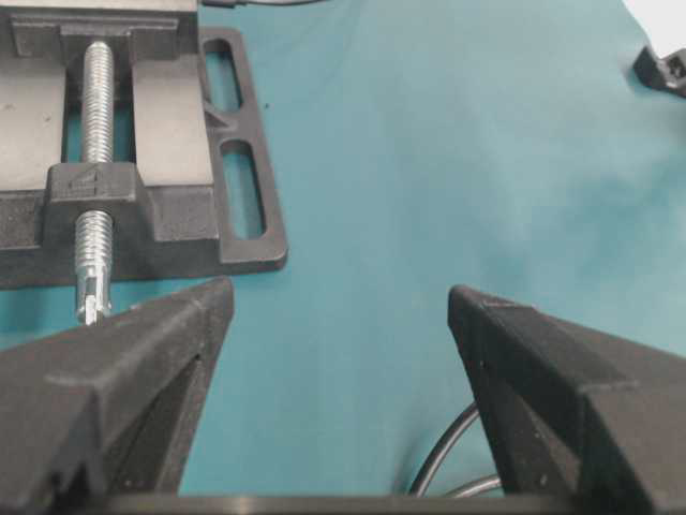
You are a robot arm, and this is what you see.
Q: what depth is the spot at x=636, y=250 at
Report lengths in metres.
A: 0.379 metres from the camera.
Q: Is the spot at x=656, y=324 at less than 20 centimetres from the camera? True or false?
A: False.
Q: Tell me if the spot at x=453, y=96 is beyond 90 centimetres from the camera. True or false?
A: False.
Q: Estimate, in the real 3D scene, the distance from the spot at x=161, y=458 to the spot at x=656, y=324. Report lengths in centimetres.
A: My estimate is 29.7 centimetres.
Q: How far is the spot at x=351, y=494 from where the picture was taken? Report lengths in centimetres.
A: It's roughly 26.7 centimetres from the lens.
